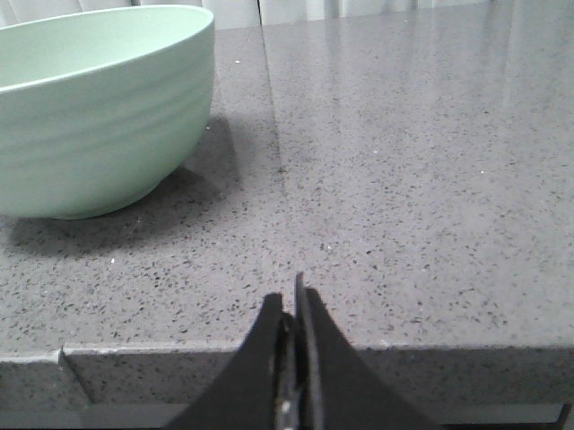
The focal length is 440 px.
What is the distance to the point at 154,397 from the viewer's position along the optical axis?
7.74 inches

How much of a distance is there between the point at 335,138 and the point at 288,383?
261mm

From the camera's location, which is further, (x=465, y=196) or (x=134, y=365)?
(x=465, y=196)

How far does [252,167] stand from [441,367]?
18.3 cm

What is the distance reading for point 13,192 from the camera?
0.215 metres

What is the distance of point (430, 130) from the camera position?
1.079ft

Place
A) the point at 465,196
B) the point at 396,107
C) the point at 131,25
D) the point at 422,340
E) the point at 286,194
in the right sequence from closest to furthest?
the point at 422,340 → the point at 465,196 → the point at 286,194 → the point at 131,25 → the point at 396,107

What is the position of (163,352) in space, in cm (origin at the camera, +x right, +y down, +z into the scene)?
(-5.0, 6.1, 18.4)

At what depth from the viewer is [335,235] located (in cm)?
23.6

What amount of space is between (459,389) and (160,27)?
0.995 feet

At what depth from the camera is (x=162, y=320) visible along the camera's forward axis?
0.649 feet

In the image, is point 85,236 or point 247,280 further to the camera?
point 85,236

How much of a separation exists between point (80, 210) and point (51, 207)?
1.7cm

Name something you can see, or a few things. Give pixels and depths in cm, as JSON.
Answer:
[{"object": "bowl", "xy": [98, 107], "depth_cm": 19.8}]

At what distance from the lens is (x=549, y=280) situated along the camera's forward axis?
19.3cm

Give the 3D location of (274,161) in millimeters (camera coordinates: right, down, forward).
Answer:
(-7, -31, 315)

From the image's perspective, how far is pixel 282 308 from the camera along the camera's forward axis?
10.2cm

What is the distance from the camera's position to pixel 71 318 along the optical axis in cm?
20.5
